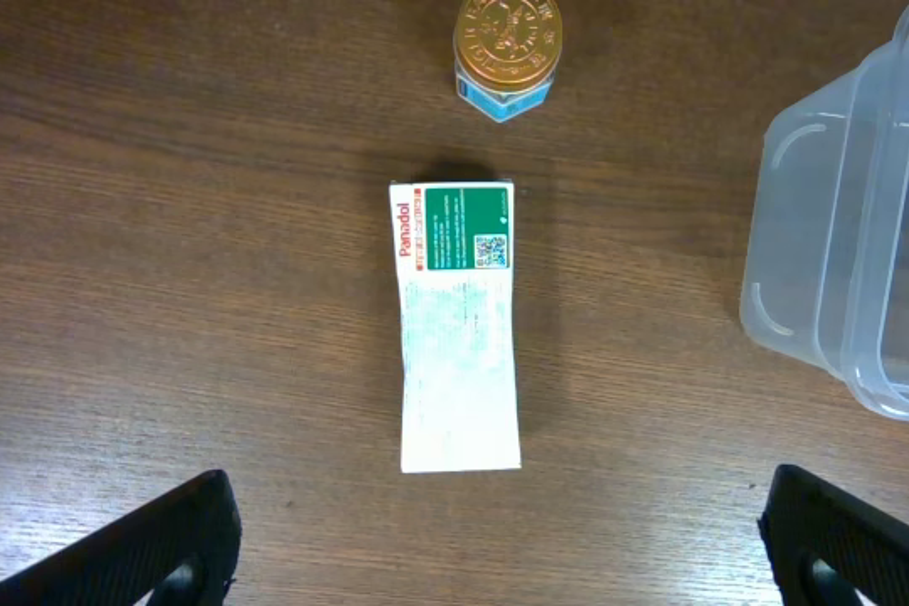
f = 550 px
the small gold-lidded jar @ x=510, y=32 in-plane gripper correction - 2 mm right; 74 mm up
